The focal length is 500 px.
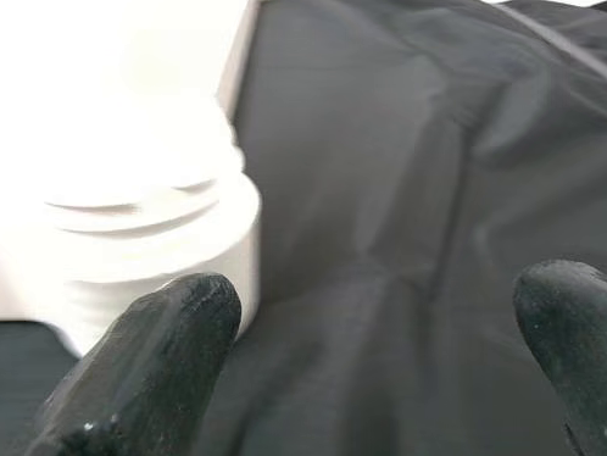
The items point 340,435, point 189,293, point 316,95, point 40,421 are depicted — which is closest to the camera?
point 40,421

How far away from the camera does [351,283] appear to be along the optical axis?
181mm

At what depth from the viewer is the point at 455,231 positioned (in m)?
0.209

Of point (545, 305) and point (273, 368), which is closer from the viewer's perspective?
point (545, 305)

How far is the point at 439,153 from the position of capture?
0.802 feet

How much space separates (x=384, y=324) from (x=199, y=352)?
0.093 meters

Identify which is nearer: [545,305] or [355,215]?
[545,305]

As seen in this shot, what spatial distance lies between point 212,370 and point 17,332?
0.330ft

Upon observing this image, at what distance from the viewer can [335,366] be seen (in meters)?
0.148

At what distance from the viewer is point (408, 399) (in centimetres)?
14.1

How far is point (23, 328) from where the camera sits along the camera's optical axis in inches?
6.20

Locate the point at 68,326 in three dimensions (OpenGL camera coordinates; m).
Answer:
(-0.067, -0.028, -0.143)

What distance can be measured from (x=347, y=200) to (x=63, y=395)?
17.0cm

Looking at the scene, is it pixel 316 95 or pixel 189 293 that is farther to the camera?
pixel 316 95

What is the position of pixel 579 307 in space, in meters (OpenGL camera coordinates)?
(0.046, -0.013, -0.078)

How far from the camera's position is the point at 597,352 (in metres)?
0.070

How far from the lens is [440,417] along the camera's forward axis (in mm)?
136

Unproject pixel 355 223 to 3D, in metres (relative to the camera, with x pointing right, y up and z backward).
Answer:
(0.022, 0.002, -0.210)

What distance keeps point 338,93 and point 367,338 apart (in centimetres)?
19.0

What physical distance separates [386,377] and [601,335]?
3.29 inches

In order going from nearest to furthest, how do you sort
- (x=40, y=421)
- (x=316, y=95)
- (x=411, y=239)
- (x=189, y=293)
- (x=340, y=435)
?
(x=40, y=421) → (x=189, y=293) → (x=340, y=435) → (x=411, y=239) → (x=316, y=95)

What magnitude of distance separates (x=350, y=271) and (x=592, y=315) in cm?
11.6

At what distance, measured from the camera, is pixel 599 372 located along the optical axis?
0.069 m
